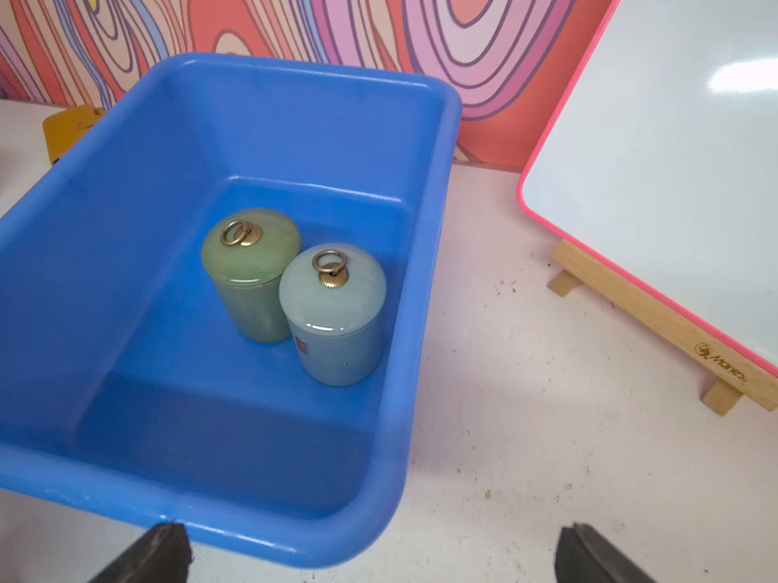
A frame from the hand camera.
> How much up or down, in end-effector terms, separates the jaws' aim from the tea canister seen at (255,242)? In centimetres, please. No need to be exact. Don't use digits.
One centimetre up
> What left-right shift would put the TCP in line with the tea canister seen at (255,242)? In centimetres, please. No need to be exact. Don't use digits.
Ten centimetres to the left
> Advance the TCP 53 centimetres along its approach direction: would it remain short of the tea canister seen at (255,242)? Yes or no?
No
